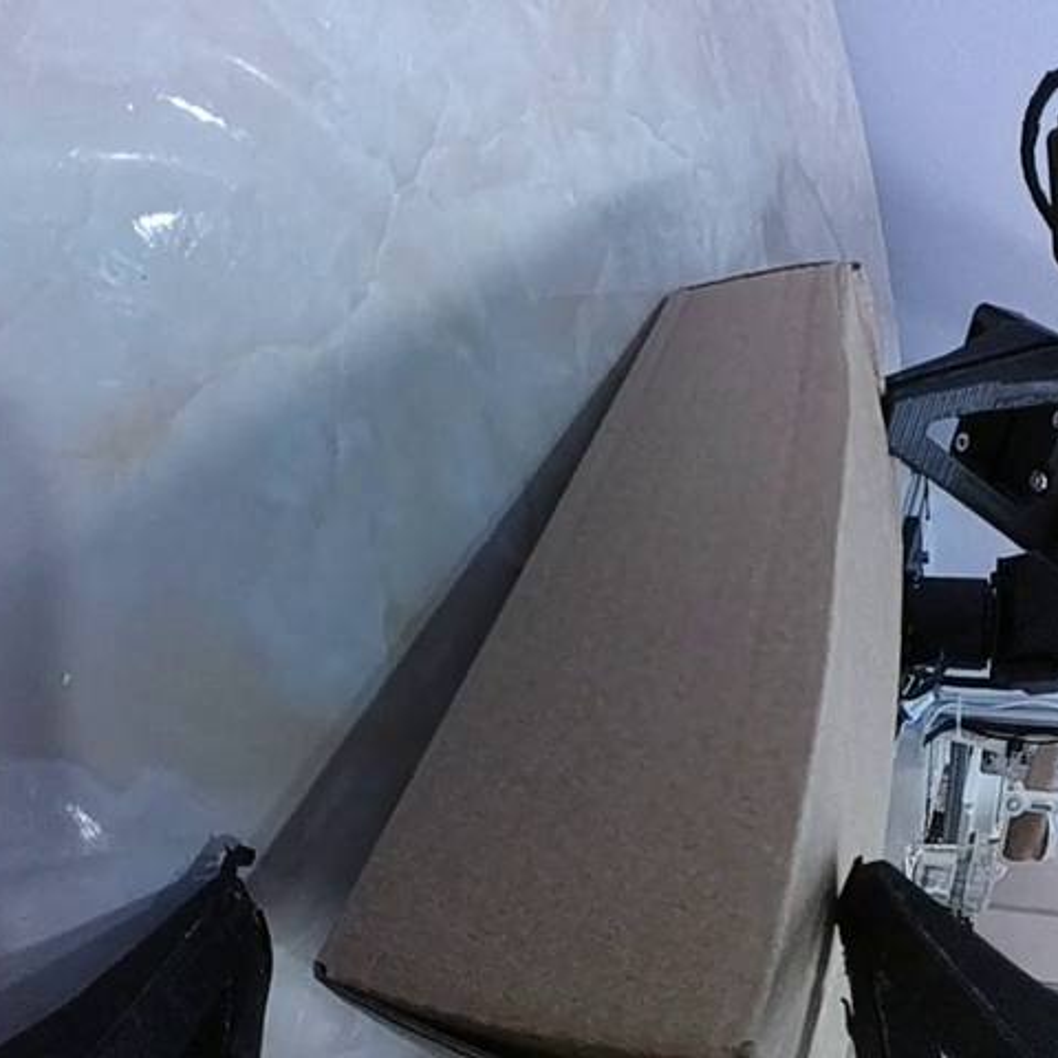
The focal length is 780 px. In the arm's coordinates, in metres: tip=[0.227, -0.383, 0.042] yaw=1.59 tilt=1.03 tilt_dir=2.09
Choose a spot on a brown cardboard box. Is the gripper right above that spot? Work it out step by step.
Brown cardboard box: pixel (633, 821)
Spot straight below the gripper: (550, 915)
Error right in the picture ≈ 0.000 m
Error up in the picture ≈ 0.017 m
Picture right, in the arm's axes = (cos(yaw), sin(yaw)) = (cos(1.59), sin(1.59)) = (-0.019, 1.000)
Picture up, in the arm's axes = (-sin(yaw), cos(yaw)) = (-1.000, -0.019)
Move = error right × picture right + error up × picture up = 0.000 × (-0.019, 1.000) + 0.017 × (-1.000, -0.019) = (-0.017, 0.000) m
New position = tip + move = (0.227, -0.383) + (-0.017, 0.000) = (0.210, -0.383) m
Length of the move = √((-0.017)² + 0.000²) = 0.017 m
Lined up (within 0.02 m)? 0.017 < 0.02, so yes
